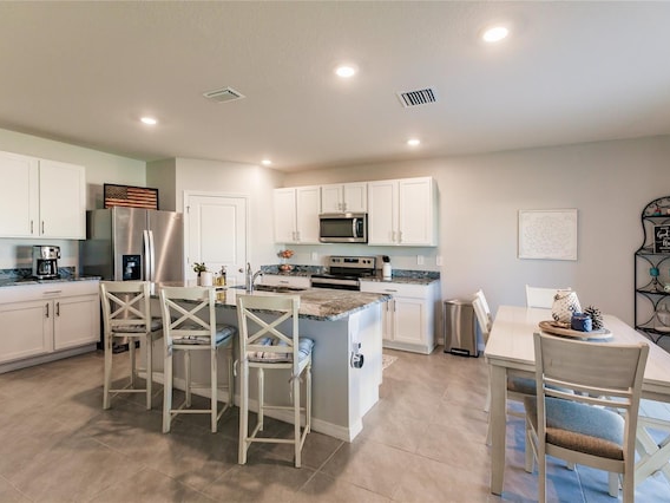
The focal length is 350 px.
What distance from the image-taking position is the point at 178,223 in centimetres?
500

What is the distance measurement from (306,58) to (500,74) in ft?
4.49

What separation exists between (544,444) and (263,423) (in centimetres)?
187

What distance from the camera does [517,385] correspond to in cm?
222

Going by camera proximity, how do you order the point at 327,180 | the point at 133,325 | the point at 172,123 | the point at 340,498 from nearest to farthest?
the point at 340,498, the point at 133,325, the point at 172,123, the point at 327,180

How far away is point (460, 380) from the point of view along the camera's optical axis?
3.55m

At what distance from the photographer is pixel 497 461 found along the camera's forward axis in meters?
1.95

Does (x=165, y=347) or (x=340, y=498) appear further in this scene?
(x=165, y=347)

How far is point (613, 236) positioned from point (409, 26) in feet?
11.8

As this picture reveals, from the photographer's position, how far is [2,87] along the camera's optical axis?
2.79m

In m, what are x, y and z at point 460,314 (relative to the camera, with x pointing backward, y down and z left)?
(-4.37, 0.78, -1.55)

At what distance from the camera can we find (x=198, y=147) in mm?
4488

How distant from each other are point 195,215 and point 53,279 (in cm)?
182

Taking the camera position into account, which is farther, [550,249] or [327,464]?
[550,249]

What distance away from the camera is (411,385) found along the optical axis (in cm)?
342

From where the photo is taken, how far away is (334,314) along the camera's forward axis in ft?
7.25

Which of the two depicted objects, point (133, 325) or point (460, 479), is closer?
point (460, 479)

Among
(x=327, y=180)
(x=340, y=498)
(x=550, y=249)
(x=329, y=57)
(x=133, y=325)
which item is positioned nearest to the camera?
(x=340, y=498)

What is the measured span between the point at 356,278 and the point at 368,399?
216cm

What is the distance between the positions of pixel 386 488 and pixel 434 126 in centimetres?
316

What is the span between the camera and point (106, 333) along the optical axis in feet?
9.50

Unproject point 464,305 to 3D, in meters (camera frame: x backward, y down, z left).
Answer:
(-4.38, 0.66, -1.59)

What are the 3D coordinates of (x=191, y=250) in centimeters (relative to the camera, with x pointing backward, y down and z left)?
(-514, -1, 208)
